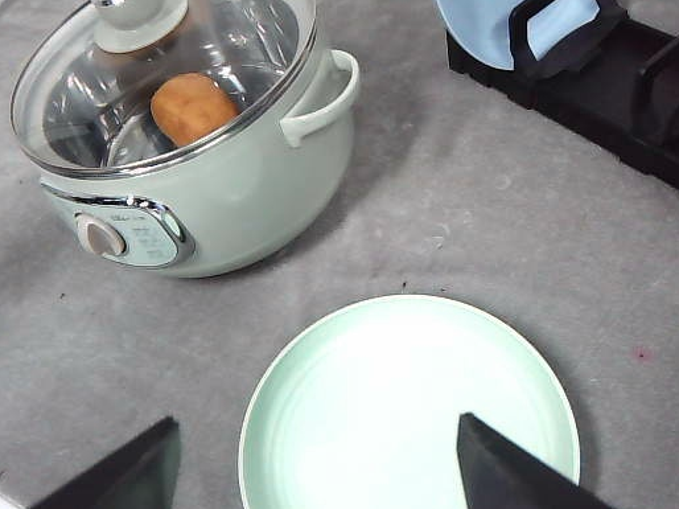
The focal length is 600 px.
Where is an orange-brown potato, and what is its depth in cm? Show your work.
Pixel: (193, 106)
Edges: (159, 126), (219, 88)
Size in the image = √((219 − 159)² + (126 − 88)²) = 71 px
Real size ≈ 5.9 cm
Depth = focal length × real size ÷ size in the image = 600 × 5.9 ÷ 71 = 49.9 cm
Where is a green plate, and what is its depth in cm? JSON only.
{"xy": [411, 444], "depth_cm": 37.2}
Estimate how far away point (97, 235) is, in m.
0.420
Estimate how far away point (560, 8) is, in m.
0.501
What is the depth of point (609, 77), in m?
0.488
